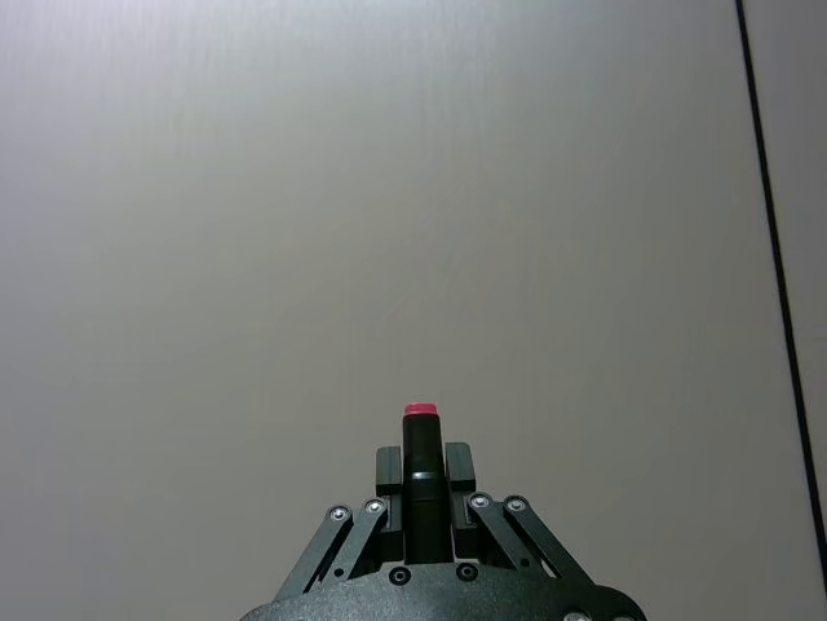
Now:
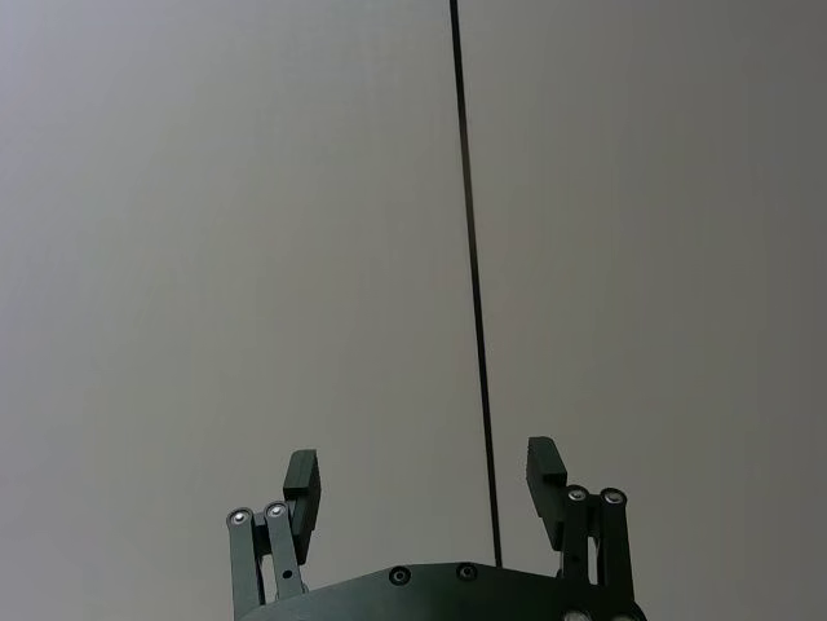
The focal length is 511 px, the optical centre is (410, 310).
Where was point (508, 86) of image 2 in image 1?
out of view
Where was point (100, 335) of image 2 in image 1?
[331, 461]
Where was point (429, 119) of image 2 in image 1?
[739, 262]
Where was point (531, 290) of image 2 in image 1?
out of view
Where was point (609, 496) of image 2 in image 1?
on the gripper
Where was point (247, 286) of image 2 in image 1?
[514, 422]
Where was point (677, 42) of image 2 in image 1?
out of view
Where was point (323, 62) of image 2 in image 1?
[616, 203]
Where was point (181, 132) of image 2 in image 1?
[453, 260]
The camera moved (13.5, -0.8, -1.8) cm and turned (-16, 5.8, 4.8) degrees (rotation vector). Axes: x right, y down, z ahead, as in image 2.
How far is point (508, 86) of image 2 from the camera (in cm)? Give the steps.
Same point in image 1: out of view, so can't triangulate
Estimated depth ≈ 27.9 cm
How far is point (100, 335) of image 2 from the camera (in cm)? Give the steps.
Same point in image 1: (331, 461)
Lens distortion: small
With the camera's turn undone = (331, 461) rotated by (16, -5.8, -4.8) degrees = (288, 324)
Parallax in x = 288 − 100 = 188 px
Pixels from centre = 288 − 410 = -122 px
Depth = (focal length × move right − pixels from centre × move ahead) ÷ parallax = (511 × 13.5 − (-122) × (-1.8)) ÷ 188 = (6898.5 − 219.6) ÷ 188 = 6678.9 ÷ 188 = 35.5 cm
